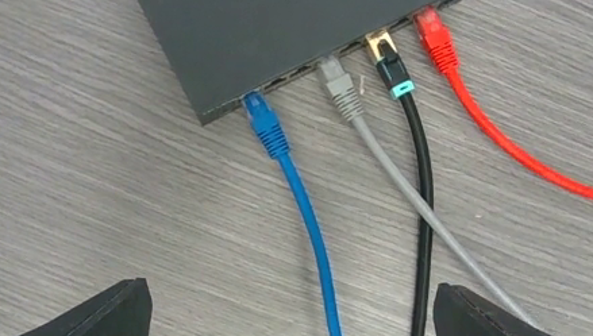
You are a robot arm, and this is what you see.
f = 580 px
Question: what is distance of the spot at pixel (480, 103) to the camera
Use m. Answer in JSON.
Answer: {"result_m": 0.323}

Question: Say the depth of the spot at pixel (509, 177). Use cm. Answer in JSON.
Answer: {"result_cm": 31.8}

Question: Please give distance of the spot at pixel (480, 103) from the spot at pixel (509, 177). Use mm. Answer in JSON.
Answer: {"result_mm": 44}

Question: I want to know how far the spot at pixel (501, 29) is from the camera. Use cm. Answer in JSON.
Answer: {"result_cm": 32.9}

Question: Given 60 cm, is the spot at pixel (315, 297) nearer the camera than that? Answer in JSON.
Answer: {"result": true}

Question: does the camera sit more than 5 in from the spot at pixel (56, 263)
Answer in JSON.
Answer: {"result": true}

